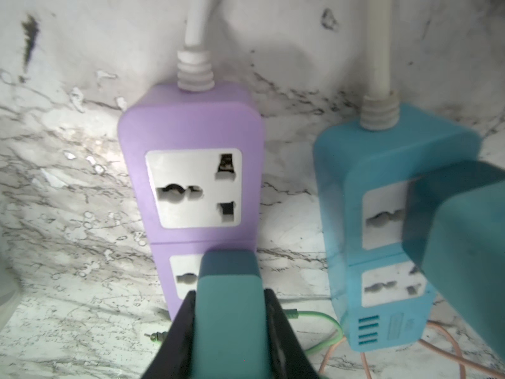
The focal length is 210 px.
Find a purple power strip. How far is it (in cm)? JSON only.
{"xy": [176, 120], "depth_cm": 6.7}
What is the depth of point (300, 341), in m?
0.204
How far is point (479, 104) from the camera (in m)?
0.091
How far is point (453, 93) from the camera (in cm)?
8.9
